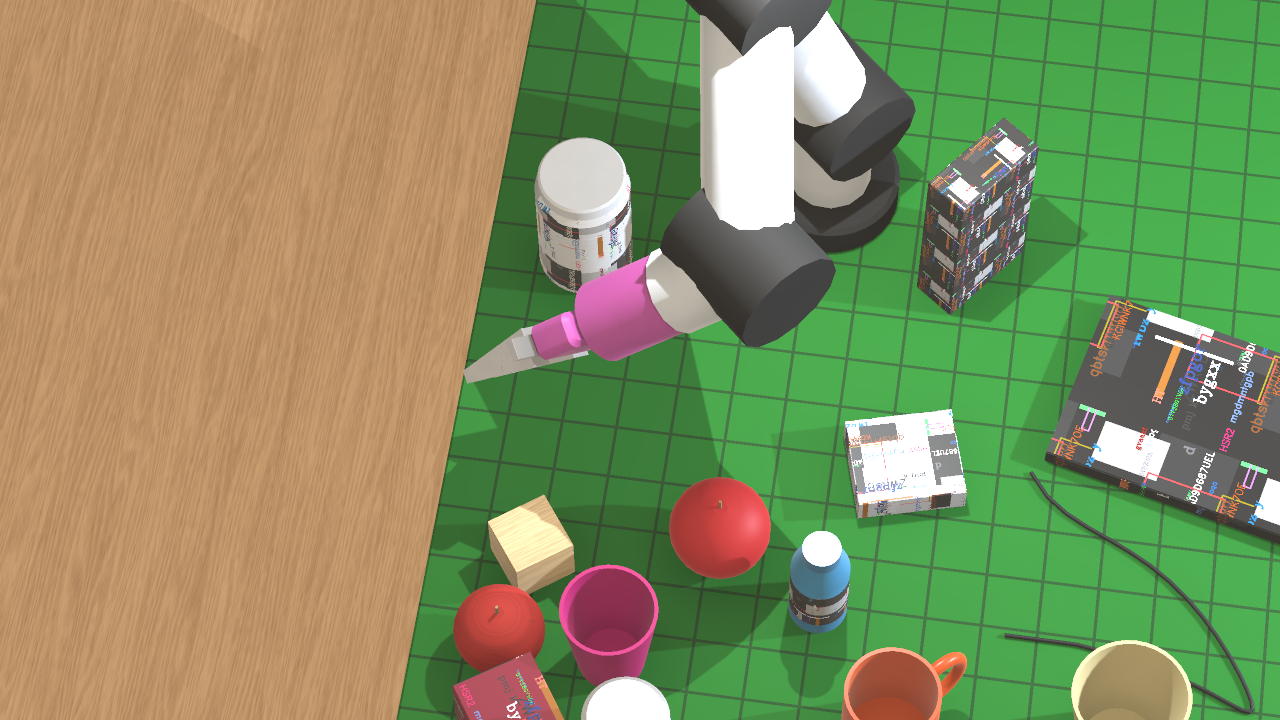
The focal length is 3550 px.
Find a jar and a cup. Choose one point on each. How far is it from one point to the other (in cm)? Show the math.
Jar: pixel (583, 212), depth ≈ 281.7 cm
Cup: pixel (609, 621), depth ≈ 277.5 cm
Offset in the image plane ≈ 32.2 cm
Depth offset = 281.7 - 277.5 = 4.2 cm
Straight-line distance = sqrt(offset in the image plane^2 + depth offset^2) = sqrt(32.2^2 + 4.2^2) = 32.5 cm
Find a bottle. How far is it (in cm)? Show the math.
Pixel: (819, 583)
Opposite edges: (790, 580), (848, 583)
Apparent size = sqrt((848 - 790)^2 + (583 - 580)^2) = 58 px
Physical size ≈ 4.4 cm
Depth = focal length * physical size / apparent size = 3550 * 4.4 / 58 = 269.3 cm
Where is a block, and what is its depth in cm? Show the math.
Pixel: (531, 545)
Opposite edges: (513, 509), (550, 583)
Apparent size = sqrt((550 - 513)^2 + (583 - 509)^2) = 83 px
Physical size ≈ 6.7 cm
Depth = focal length * physical size / apparent size = 3550 * 6.7 / 83 = 286.6 cm
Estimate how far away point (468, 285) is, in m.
3.910
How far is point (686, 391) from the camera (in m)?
2.887
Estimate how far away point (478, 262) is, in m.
3.923
